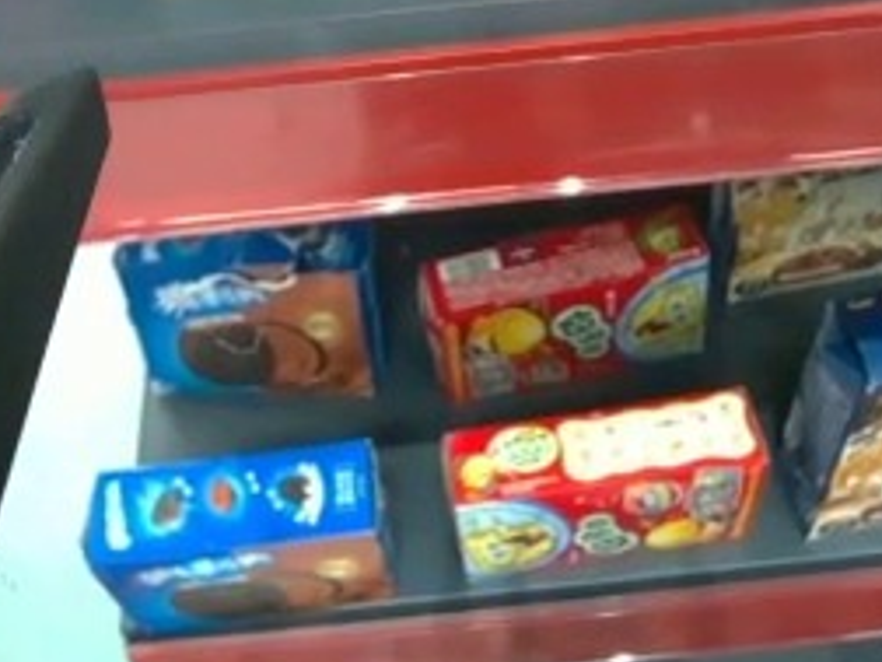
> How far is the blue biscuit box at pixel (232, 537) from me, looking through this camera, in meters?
0.496 meters
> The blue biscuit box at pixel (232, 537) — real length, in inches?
5.0 inches
